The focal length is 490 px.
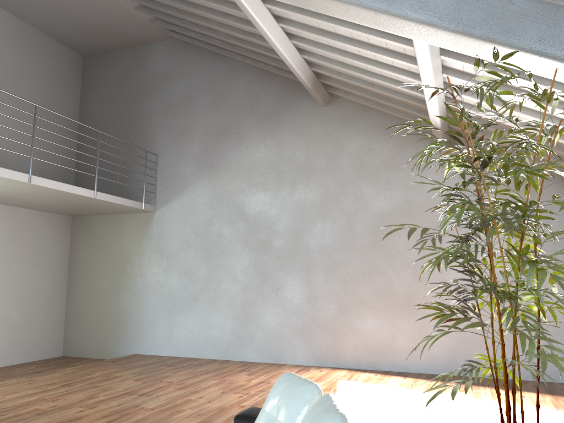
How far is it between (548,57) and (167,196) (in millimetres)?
7052

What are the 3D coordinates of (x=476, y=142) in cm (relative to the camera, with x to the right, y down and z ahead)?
(98, -35, 245)

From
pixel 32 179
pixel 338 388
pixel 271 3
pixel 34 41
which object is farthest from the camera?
pixel 34 41

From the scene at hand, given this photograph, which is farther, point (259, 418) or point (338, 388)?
point (338, 388)

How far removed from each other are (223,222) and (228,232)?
19 centimetres

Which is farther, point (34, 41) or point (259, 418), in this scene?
point (34, 41)

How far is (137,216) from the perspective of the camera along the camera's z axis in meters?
8.94

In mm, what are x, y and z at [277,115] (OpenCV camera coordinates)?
(-70, -1610, 8227)

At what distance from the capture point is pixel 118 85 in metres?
9.52

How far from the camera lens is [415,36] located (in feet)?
10.4

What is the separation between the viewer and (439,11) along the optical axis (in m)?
2.92

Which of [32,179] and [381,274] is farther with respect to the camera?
[381,274]

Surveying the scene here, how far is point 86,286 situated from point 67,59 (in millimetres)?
4416

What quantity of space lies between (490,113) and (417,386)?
14.5 ft

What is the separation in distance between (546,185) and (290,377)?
5.60 m

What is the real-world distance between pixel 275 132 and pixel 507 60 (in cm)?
548

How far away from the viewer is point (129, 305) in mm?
8736

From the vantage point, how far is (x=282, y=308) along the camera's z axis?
25.4ft

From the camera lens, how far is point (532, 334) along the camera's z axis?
21.2 ft

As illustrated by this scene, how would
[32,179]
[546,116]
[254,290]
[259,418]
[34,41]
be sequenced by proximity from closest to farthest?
[259,418] < [546,116] < [32,179] < [254,290] < [34,41]

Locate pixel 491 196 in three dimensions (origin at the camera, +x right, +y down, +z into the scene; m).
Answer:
(2.94, -0.21, 6.88)

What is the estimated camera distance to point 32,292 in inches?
336

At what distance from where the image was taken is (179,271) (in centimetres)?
848
